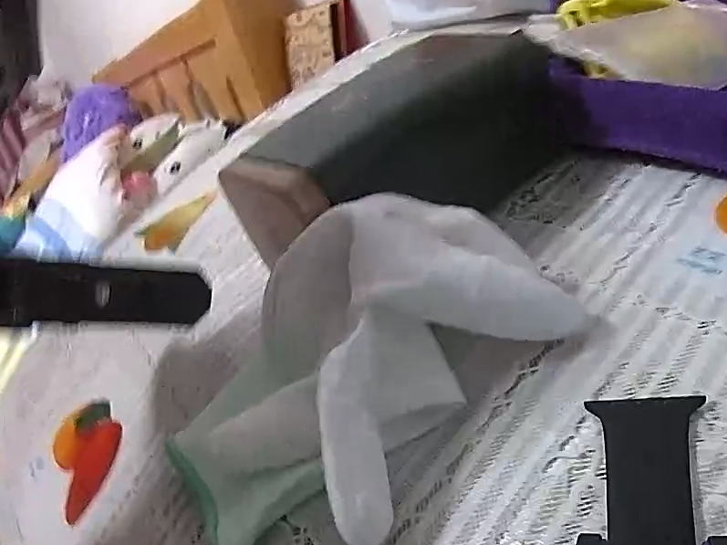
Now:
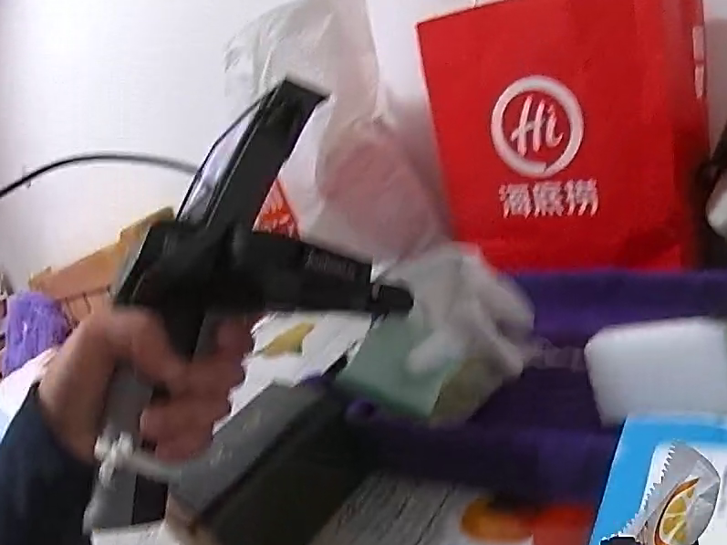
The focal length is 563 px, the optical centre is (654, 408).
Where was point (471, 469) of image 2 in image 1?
out of view
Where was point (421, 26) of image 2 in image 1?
out of view
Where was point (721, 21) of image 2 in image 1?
out of view
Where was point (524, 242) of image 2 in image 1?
out of view
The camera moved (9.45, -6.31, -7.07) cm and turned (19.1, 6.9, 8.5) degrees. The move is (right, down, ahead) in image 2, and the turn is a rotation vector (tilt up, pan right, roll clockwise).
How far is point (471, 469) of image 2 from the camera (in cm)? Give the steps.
Same point in image 1: out of view, so can't triangulate
Depth by eye: about 29.3 cm
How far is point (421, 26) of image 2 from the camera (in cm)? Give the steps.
Same point in image 1: out of view, so can't triangulate
Depth by eye: about 38.0 cm
